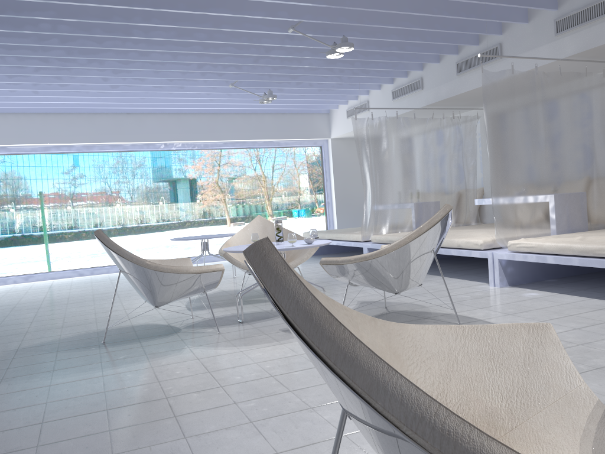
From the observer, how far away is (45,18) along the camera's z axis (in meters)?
4.17

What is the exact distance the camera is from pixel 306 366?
2652mm

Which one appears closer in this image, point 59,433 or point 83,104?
point 59,433

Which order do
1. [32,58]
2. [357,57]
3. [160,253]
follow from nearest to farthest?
1. [32,58]
2. [357,57]
3. [160,253]

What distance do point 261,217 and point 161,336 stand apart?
1976 mm

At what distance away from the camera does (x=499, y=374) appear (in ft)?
3.99

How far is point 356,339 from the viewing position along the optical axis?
66 centimetres

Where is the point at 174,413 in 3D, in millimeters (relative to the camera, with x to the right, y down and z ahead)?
(-524, 763, 2145)

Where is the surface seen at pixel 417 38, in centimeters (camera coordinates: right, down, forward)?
(121, -199, 552)

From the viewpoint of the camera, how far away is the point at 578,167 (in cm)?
488

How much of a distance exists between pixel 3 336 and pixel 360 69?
507cm

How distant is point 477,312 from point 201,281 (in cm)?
187

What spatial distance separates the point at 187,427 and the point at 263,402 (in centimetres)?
34

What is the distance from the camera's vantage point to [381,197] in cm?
663

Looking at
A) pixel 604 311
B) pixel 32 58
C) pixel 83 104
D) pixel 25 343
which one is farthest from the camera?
pixel 83 104

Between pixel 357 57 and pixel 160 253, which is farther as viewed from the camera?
pixel 160 253

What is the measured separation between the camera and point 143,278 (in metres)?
3.35

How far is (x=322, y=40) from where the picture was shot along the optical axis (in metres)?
5.48

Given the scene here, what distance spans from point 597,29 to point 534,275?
218 centimetres

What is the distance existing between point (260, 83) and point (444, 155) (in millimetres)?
2643

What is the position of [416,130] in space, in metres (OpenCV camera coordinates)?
(1.47, -1.24, 6.79)

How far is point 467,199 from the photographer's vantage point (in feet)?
23.3

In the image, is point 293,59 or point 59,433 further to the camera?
point 293,59
